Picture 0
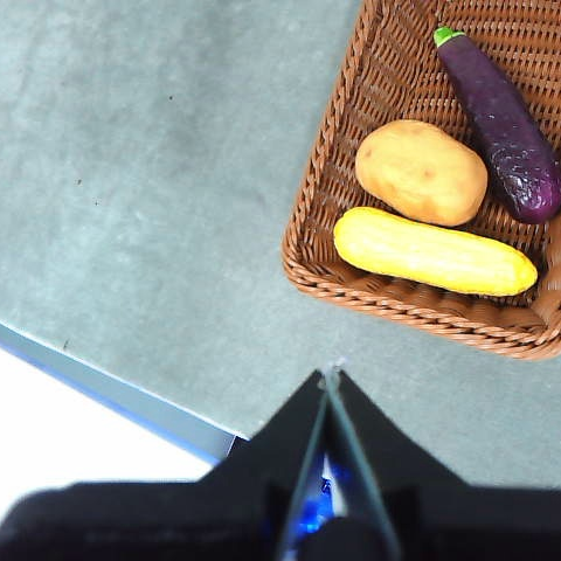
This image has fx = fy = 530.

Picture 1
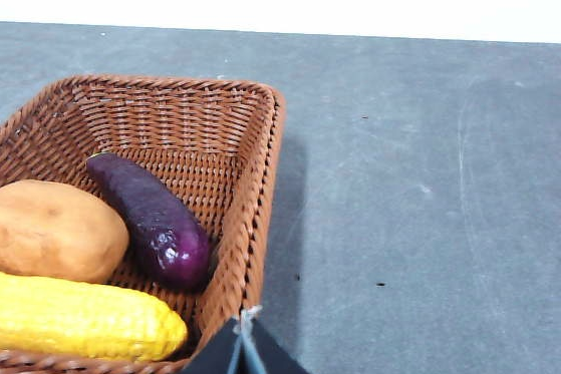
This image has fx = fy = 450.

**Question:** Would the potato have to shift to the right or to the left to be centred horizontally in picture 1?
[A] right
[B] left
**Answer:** [A]

